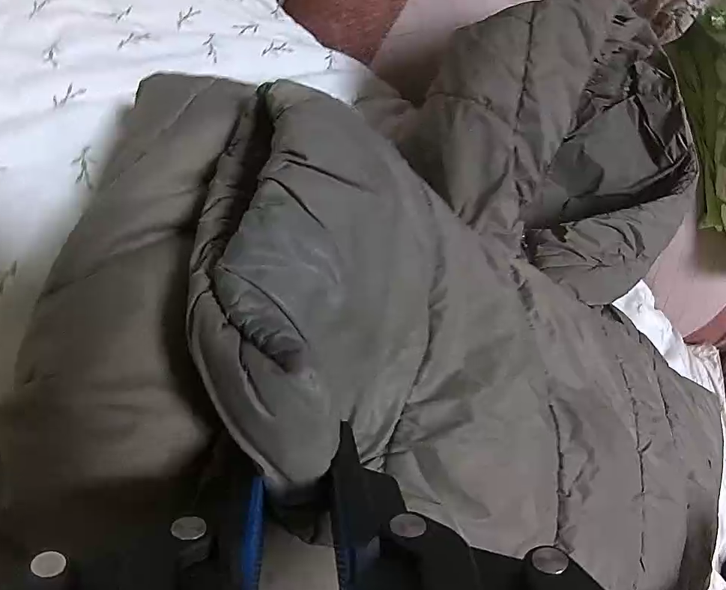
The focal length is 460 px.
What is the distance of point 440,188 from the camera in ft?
0.88

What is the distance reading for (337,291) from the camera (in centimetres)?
11.7

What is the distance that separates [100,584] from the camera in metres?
0.06

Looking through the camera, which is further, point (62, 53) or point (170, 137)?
point (62, 53)

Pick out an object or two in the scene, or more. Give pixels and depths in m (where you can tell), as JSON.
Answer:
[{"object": "grey-olive quilted hooded coat", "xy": [450, 341]}, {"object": "hood", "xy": [600, 116], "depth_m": 0.365}]

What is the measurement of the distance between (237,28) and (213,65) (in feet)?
0.21

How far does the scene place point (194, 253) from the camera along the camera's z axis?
0.11 m

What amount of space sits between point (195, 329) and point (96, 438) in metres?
0.04

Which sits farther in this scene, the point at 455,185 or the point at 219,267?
the point at 455,185

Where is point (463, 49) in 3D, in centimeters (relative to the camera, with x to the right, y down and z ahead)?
(6.8, -15.4, 25.7)

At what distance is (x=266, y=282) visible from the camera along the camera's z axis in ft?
0.34

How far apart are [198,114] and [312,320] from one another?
0.294 feet

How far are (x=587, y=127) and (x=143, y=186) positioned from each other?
0.39m

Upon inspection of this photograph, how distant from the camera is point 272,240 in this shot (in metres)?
0.11

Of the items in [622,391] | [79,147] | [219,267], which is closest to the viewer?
[219,267]

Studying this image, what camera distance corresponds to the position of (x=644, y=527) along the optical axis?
18.3 cm

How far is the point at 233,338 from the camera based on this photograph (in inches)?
3.76

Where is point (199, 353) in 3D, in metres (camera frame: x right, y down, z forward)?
(-0.036, 0.013, 0.096)
